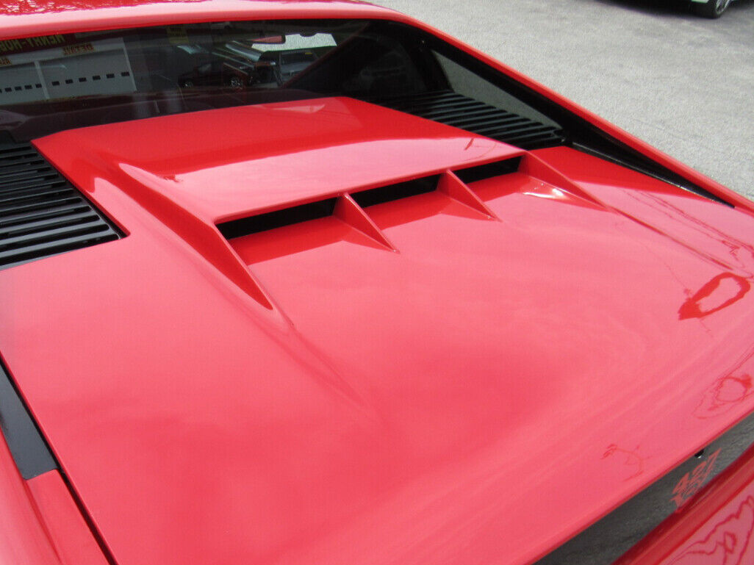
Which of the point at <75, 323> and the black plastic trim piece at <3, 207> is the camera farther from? the black plastic trim piece at <3, 207>
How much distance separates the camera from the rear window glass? 174.8 cm
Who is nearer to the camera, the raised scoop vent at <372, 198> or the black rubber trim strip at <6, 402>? the black rubber trim strip
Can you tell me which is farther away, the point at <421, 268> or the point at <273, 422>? the point at <421, 268>
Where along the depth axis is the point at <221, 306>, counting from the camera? 114.0 cm
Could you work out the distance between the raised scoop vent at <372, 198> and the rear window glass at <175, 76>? 60.6 cm
